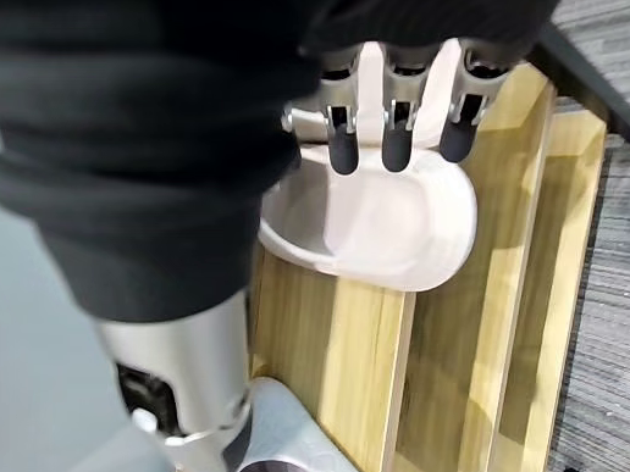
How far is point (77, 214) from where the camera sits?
0.047 meters

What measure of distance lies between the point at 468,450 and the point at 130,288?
462mm

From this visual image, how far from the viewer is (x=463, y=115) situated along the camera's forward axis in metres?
0.136

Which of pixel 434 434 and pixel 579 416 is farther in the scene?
pixel 579 416

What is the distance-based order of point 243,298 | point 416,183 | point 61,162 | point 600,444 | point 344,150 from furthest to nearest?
point 600,444, point 416,183, point 344,150, point 243,298, point 61,162

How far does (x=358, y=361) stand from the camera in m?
0.318

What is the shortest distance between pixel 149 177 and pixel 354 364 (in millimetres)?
301

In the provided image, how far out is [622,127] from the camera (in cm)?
47.4

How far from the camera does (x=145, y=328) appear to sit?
2.24 inches

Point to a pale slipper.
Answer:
[377, 221]

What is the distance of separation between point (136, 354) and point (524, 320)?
583 millimetres

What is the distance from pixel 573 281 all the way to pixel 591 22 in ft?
1.291

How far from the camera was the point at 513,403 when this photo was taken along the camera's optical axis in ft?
1.771

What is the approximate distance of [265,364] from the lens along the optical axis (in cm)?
41.8

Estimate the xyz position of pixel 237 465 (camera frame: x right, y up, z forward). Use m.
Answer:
(-0.018, -0.053, 0.087)

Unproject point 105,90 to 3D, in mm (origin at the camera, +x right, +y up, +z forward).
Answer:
(-22, 15, 41)

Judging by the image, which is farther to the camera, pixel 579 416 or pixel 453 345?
pixel 579 416

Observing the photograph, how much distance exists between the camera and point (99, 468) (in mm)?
371
